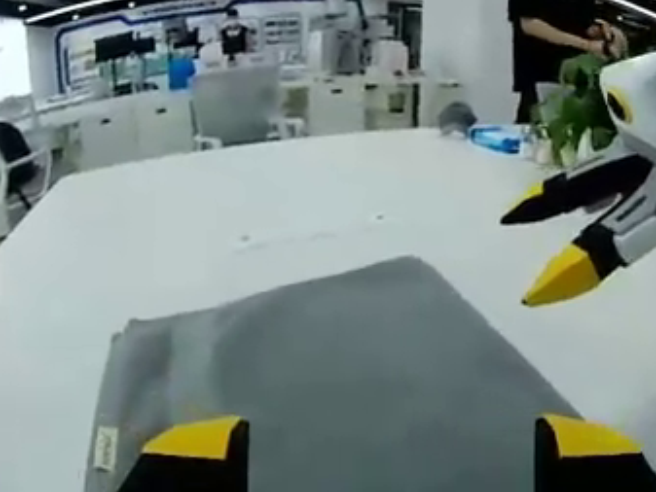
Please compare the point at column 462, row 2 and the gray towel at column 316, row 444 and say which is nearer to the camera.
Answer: The gray towel at column 316, row 444.
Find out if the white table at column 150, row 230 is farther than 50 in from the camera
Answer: No.
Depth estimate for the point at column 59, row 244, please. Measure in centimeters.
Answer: Roughly 60.1 cm.
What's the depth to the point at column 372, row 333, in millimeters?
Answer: Roughly 373 mm.
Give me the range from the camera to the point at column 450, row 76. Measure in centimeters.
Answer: Roughly 334.0 cm.
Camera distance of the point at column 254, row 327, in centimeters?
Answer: Roughly 38.4 cm.
